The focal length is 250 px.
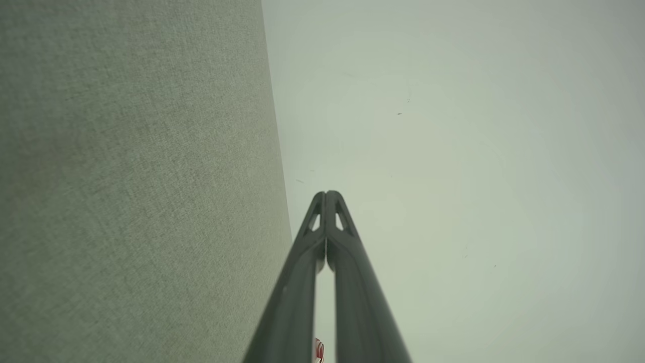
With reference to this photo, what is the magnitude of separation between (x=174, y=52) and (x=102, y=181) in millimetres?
120

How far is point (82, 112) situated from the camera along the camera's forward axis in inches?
4.88

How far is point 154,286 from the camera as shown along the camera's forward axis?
174 millimetres

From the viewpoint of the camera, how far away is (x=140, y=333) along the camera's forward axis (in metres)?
0.162

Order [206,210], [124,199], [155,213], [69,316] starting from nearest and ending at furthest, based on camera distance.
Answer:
1. [69,316]
2. [124,199]
3. [155,213]
4. [206,210]

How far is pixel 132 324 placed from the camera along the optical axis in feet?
0.511

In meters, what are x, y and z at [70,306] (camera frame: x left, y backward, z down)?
(0.132, -0.119, 0.060)

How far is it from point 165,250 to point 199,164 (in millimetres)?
82

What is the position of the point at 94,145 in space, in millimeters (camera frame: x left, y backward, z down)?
(128, -131, -27)

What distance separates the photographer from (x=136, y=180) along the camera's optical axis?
159 millimetres

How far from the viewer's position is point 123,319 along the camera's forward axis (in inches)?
5.87

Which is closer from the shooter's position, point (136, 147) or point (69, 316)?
point (69, 316)

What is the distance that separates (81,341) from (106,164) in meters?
0.099

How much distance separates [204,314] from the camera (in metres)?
0.234

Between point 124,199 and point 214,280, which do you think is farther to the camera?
point 214,280

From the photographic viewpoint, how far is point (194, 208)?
0.218 meters

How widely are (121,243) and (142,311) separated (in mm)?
53

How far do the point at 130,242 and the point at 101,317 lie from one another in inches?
1.77

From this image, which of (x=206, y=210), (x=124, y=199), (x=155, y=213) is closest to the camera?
(x=124, y=199)

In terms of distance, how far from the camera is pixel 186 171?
20.8 cm

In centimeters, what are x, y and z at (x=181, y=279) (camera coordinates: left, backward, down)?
(11.9, -20.1, 7.2)

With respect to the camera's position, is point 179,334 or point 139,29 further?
point 179,334

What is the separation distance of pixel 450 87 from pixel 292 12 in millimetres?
334
